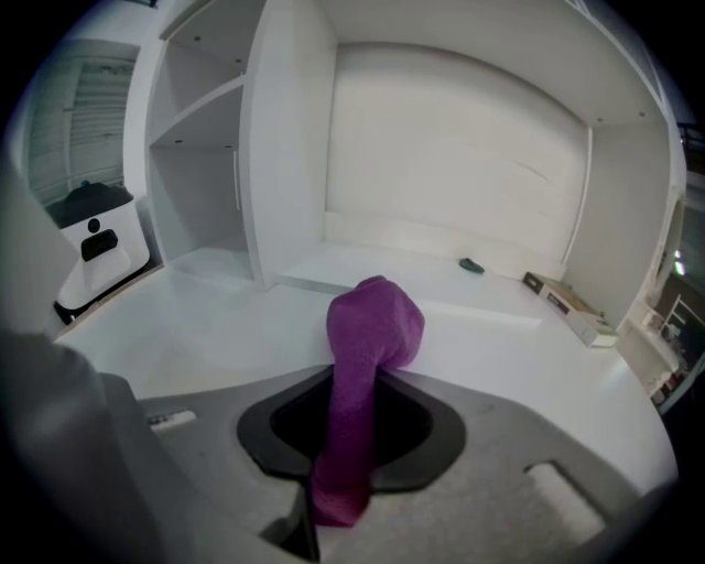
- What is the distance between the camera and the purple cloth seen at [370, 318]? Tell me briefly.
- About 10.5 centimetres.
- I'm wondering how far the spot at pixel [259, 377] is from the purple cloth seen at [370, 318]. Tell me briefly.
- I'd say 9.7 centimetres.
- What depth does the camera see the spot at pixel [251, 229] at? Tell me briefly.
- 15.9 centimetres from the camera.
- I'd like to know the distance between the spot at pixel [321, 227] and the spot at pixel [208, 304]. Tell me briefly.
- About 25.9 centimetres apart.
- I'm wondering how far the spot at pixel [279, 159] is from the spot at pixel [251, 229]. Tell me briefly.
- approx 9.6 centimetres
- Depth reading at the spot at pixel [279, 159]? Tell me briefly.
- Roughly 16.5 centimetres.
